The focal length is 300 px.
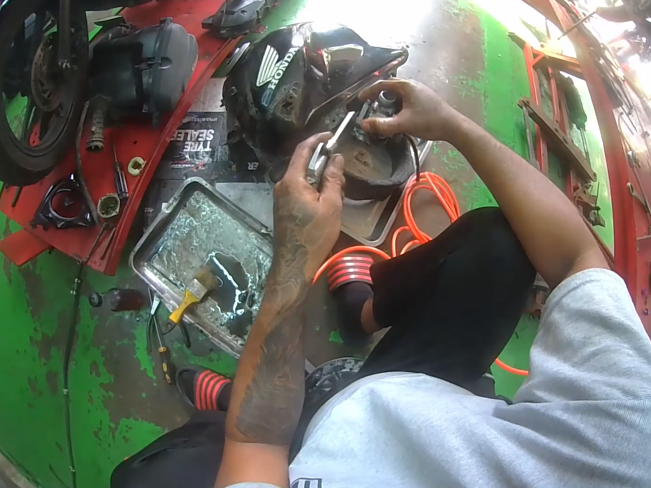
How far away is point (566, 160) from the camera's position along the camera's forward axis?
36.28 inches

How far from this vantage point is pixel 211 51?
62.9cm

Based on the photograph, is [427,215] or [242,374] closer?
[242,374]

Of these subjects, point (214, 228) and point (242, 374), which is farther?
point (214, 228)

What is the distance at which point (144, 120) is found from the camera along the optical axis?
519 millimetres

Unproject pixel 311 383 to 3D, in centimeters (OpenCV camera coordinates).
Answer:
(-3.4, 29.3, 57.0)

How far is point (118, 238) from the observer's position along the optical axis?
0.53 meters

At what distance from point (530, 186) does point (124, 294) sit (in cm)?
78.2

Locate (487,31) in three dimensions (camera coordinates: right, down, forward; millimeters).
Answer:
(833, -1167, 1094)

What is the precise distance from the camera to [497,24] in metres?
1.15

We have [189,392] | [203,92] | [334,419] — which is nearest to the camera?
[334,419]

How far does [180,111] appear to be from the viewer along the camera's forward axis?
2.008ft

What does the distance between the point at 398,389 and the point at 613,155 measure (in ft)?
2.12

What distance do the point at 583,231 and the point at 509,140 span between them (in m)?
0.94

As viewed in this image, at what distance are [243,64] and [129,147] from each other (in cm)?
31.6

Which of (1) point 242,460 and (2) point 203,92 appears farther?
(2) point 203,92

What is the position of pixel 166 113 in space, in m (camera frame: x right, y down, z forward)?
(-0.366, -0.297, 0.552)

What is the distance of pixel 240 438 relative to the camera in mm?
278

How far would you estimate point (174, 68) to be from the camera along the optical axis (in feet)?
1.66

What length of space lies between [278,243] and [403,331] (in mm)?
245

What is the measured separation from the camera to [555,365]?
0.17 meters

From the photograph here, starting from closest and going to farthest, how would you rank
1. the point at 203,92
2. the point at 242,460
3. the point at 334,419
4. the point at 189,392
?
the point at 242,460
the point at 334,419
the point at 189,392
the point at 203,92

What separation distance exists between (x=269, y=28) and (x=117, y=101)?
0.66m
